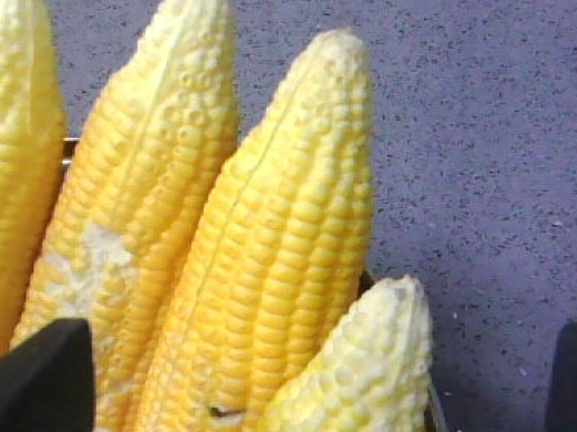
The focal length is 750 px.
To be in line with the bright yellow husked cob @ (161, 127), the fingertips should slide 0.041 metres left.
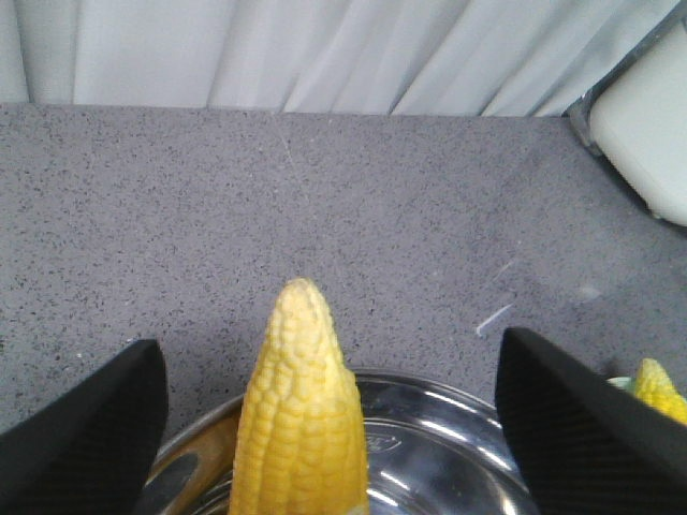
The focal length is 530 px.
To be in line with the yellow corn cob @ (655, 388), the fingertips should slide 0.245 metres right.
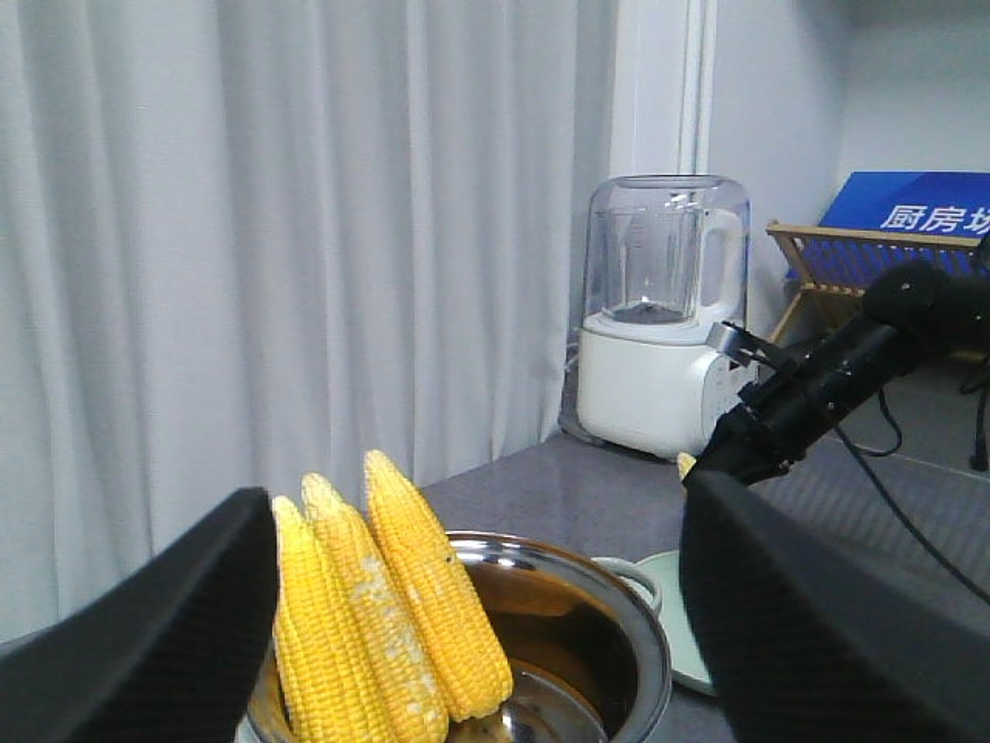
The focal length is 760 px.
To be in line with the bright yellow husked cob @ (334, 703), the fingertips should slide 0.071 metres left.
